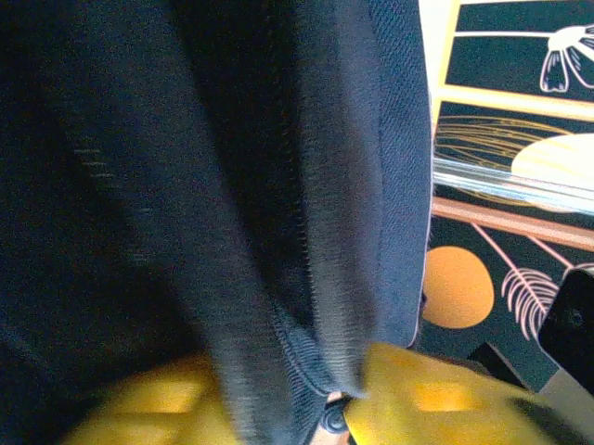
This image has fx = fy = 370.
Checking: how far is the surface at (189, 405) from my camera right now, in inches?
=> 2.5
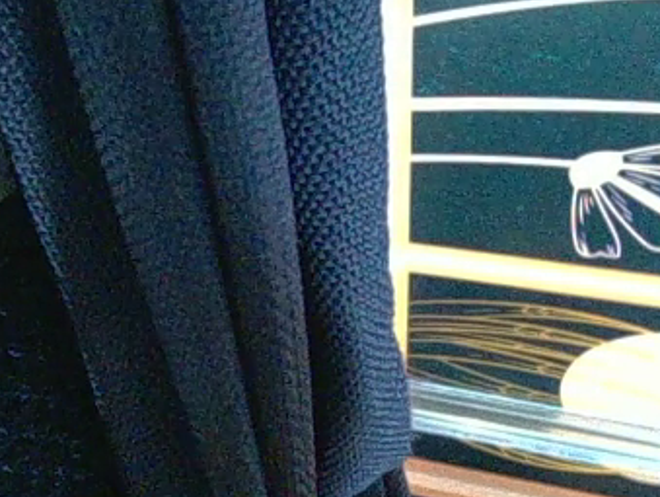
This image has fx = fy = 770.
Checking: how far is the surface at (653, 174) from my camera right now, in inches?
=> 22.9
